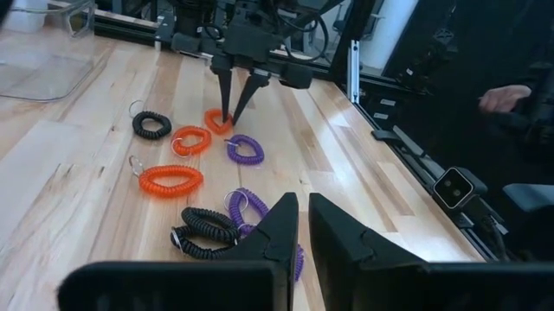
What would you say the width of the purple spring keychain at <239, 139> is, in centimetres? around 4.6 cm
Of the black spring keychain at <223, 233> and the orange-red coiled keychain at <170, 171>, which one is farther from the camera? the orange-red coiled keychain
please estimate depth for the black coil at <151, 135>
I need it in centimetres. around 33.0 cm
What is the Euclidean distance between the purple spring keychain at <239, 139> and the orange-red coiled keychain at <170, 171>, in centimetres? around 10.7 cm
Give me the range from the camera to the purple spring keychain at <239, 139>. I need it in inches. around 14.5 in
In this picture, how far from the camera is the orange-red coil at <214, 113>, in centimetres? around 41.7 cm
